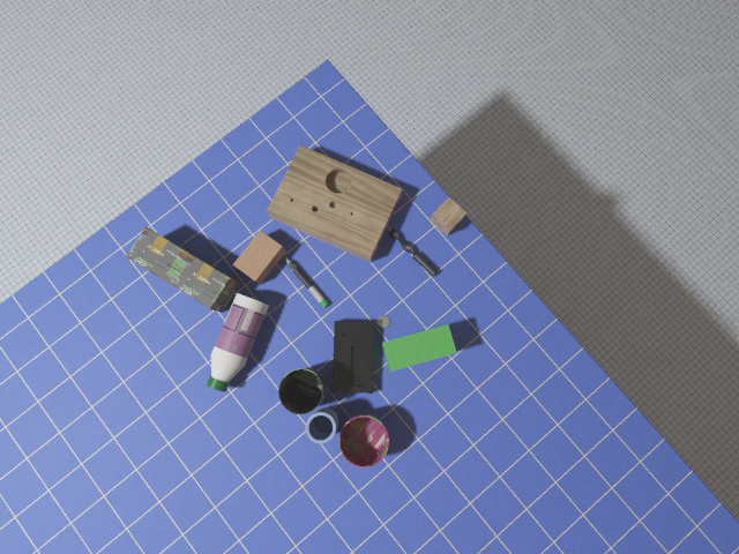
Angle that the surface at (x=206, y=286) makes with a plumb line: 90 deg
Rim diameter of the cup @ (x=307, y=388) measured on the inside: 6 cm
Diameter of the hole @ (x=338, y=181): 4 cm
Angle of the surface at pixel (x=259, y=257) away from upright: 90 deg
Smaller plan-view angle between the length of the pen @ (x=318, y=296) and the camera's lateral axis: 49 deg
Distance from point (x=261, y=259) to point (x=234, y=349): 13 cm
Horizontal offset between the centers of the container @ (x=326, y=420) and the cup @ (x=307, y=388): 5 cm
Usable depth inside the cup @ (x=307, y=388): 6 cm
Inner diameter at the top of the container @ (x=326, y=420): 3 cm
